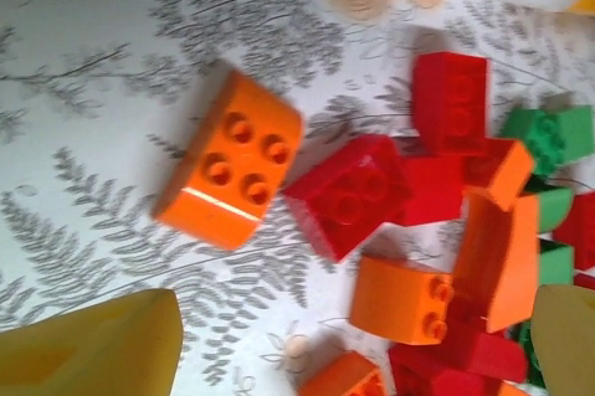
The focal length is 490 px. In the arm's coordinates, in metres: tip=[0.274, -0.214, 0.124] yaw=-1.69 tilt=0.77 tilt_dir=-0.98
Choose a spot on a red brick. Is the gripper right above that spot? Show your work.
Red brick: pixel (352, 193)
Where the gripper would land: (200, 234)
Offset right in the picture ≈ 0.059 m
Offset up in the picture ≈ 0.011 m
Picture right, in the arm's axes = (cos(yaw), sin(yaw)) = (cos(-1.69), sin(-1.69)) = (-0.119, -0.993)
Picture up, in the arm's axes = (-sin(yaw), cos(yaw)) = (0.993, -0.119)
Move = offset right × picture right + offset up × picture up = 0.059 × (-0.119, -0.993) + 0.011 × (0.993, -0.119) = (0.004, -0.060) m
New position = tip + move = (0.274, -0.214) + (0.004, -0.060) = (0.278, -0.274) m
Distance to move = √(0.004² + (-0.060)²) = 0.060 m
Lined up (within 0.02 m)? 0.060 ≥ 0.02, so no
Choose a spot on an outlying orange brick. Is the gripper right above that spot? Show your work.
Outlying orange brick: pixel (227, 160)
Where the gripper would land: (200, 234)
Offset right in the picture ≈ 0.007 m
Offset up in the picture ≈ 0.026 m
Picture right, in the arm's axes = (cos(yaw), sin(yaw)) = (cos(-1.69), sin(-1.69)) = (-0.119, -0.993)
Picture up, in the arm's axes = (-sin(yaw), cos(yaw)) = (0.993, -0.119)
Move = offset right × picture right + offset up × picture up = 0.007 × (-0.119, -0.993) + 0.026 × (0.993, -0.119) = (0.025, -0.010) m
New position = tip + move = (0.274, -0.214) + (0.025, -0.010) = (0.299, -0.224) m
Distance to move = √(0.025² + (-0.010)²) = 0.027 m
Lined up (within 0.02 m)? 0.027 ≥ 0.02, so no
